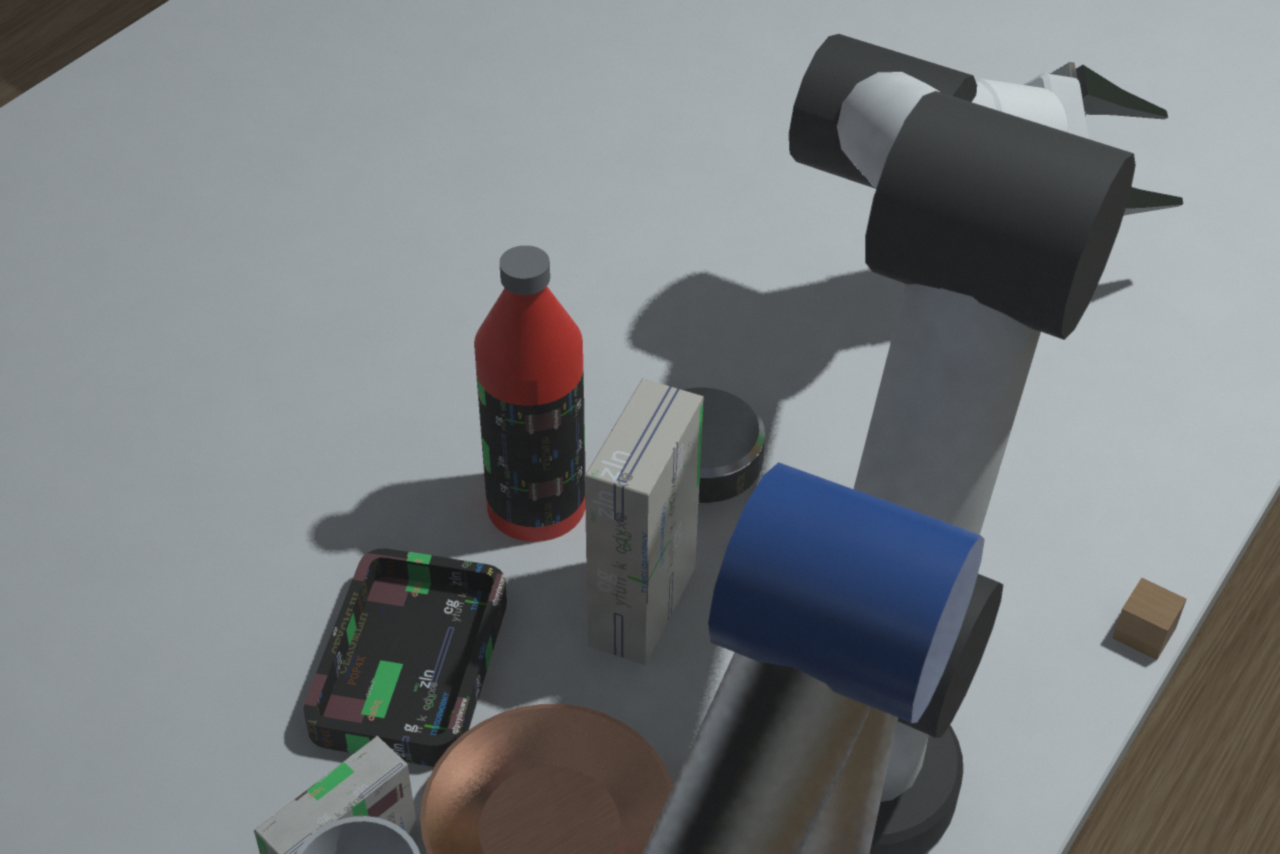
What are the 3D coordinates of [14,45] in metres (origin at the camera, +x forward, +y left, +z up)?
(3.101, 1.073, 0.654)

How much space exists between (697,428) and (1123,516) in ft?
1.088

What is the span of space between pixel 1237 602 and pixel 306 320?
1.398 meters

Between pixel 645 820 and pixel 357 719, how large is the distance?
0.628 ft

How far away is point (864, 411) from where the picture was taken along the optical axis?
1294 millimetres

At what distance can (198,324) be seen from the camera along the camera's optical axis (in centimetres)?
135.1

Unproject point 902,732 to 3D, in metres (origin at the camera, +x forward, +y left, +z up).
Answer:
(0.981, -0.142, -0.166)

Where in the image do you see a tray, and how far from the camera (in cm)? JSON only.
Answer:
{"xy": [407, 655], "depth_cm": 113.7}

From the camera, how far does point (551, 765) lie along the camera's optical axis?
1.080 metres

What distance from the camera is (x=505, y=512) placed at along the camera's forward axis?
3.916ft

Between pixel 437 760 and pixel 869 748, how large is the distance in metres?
0.394

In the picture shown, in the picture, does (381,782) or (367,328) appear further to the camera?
(367,328)

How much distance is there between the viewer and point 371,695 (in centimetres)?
111.6

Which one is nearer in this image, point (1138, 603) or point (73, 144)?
point (1138, 603)

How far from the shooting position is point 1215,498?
123.9 centimetres

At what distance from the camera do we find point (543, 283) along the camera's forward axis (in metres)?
1.073

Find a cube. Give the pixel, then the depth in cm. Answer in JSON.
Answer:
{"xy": [1149, 618], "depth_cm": 112.8}

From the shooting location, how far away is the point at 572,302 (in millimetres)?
1372

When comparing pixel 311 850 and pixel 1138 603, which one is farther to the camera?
pixel 1138 603
